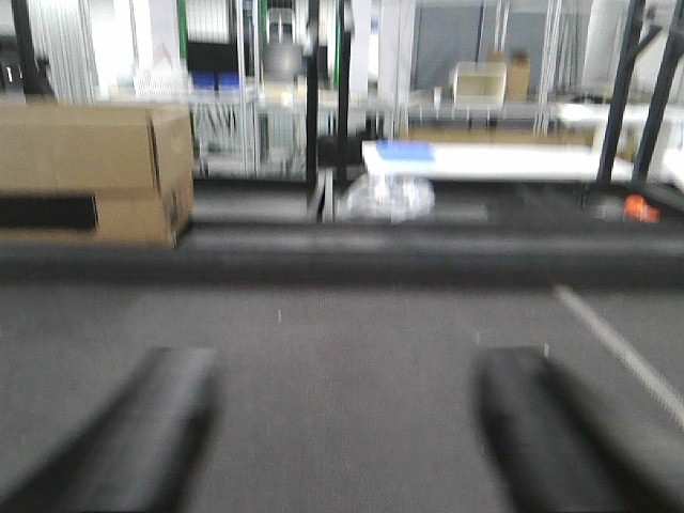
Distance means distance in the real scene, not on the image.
Point 329,387 and point 392,269 are 0.36 m apart.
Along the optical axis, point 462,386 is offset behind point 405,466 by 0.13 m.
The distance separating point 405,466 and point 120,216 is roughly 0.65 m.
Point 387,205 sits 1.56 m from the camera.
